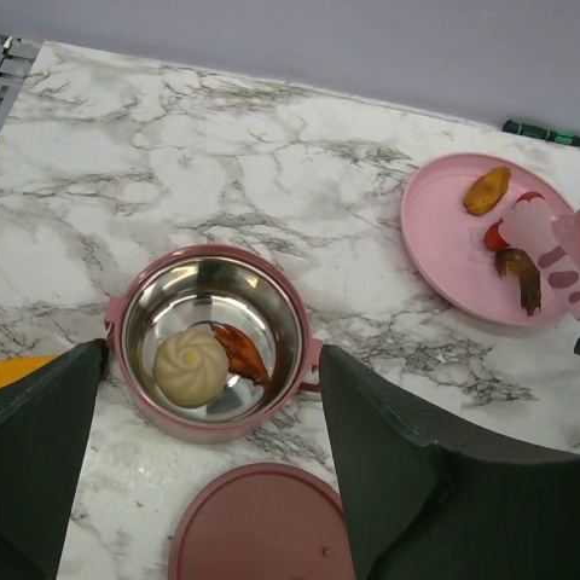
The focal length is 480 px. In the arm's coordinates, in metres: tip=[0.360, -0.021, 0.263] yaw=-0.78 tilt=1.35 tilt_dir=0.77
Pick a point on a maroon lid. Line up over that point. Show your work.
Maroon lid: pixel (267, 520)
Going straight down, the gripper lands at: (185, 465)
Offset right in the picture ~ 0.063 m
Offset up in the picture ~ -0.039 m
Picture right, in the arm's axes = (cos(yaw), sin(yaw)) = (cos(-0.78), sin(-0.78)) = (0.711, -0.703)
Picture up, in the arm's axes = (-sin(yaw), cos(yaw)) = (0.703, 0.711)
Move = offset right * picture right + offset up * picture up = 0.063 * (0.711, -0.703) + (-0.039) * (0.703, 0.711) = (0.017, -0.072) m
Goal = tip + move = (0.360, -0.021) + (0.017, -0.072) = (0.377, -0.093) m
Length of the move = sqrt(0.017**2 + (-0.072)**2) = 0.074 m
Already lined up (within 0.02 m)? 0.074 >= 0.02, so no
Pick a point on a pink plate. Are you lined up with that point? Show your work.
Pink plate: pixel (441, 235)
Going straight down, the gripper lands at: (185, 465)
Offset right in the picture ~ 0.251 m
Offset up in the picture ~ 0.226 m
Picture right, in the arm's axes = (cos(yaw), sin(yaw)) = (cos(-0.78), sin(-0.78)) = (0.711, -0.703)
Picture up, in the arm's axes = (-sin(yaw), cos(yaw)) = (0.703, 0.711)
Move = offset right * picture right + offset up * picture up = 0.251 * (0.711, -0.703) + 0.226 * (0.703, 0.711) = (0.337, -0.016) m
Goal = tip + move = (0.360, -0.021) + (0.337, -0.016) = (0.697, -0.037) m
Length of the move = sqrt(0.337**2 + (-0.016)**2) = 0.337 m
Lined up (within 0.02 m)? 0.337 >= 0.02, so no
